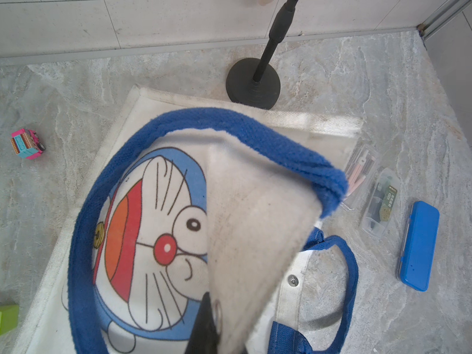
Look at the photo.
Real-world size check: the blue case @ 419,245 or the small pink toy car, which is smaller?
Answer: the small pink toy car
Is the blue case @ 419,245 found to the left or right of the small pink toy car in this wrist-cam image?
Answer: right
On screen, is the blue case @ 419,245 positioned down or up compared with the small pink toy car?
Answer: down
